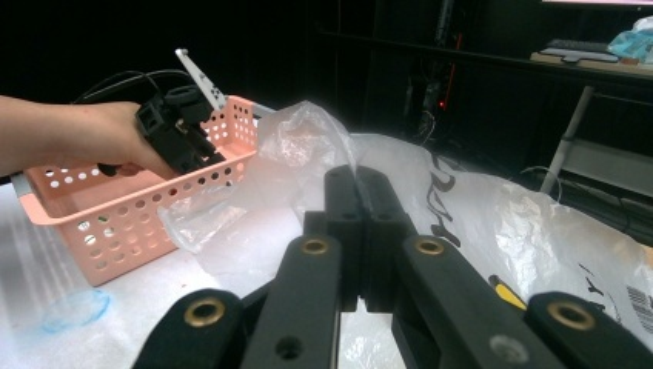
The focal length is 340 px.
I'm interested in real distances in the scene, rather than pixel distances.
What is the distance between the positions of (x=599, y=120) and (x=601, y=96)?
97 millimetres

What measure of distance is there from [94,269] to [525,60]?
3.499 feet

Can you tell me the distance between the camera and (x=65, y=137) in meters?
0.314

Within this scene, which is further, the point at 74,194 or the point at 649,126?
the point at 649,126

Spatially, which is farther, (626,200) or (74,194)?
(626,200)

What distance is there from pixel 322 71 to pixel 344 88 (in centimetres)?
12.3

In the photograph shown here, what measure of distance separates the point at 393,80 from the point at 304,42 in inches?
17.91

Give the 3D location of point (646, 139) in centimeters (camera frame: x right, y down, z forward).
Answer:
(119.2, -17.3, 123.4)

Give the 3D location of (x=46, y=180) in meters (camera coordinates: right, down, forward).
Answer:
(-0.337, -0.006, 0.402)

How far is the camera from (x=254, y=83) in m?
1.525

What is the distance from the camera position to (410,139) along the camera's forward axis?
1851 millimetres

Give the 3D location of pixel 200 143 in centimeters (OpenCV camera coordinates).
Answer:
(-15.0, -5.1, 40.4)

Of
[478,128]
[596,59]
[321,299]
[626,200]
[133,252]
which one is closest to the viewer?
[321,299]

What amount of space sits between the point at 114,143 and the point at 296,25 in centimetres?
125.7

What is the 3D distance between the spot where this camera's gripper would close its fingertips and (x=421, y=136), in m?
1.854

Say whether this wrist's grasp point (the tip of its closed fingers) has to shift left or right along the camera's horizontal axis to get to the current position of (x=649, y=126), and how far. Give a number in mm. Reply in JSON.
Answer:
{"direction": "right", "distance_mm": 1177}

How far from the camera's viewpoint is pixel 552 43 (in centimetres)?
115.1

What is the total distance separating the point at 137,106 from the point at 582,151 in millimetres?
1610

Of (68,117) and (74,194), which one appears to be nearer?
(68,117)

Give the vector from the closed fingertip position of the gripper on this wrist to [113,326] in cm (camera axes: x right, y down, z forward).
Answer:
(-17.9, 10.5, 15.3)

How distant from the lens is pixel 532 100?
1.490 m

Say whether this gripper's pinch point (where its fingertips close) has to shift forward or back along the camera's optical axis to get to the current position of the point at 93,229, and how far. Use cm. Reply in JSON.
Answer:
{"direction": "forward", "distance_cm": 16.1}

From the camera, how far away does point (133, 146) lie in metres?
0.346

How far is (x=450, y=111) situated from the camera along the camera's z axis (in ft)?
6.255

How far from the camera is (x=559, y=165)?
1396mm

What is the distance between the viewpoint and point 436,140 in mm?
1929

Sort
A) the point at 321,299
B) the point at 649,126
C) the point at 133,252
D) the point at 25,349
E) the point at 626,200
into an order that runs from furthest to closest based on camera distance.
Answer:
the point at 626,200 > the point at 649,126 > the point at 133,252 > the point at 25,349 > the point at 321,299
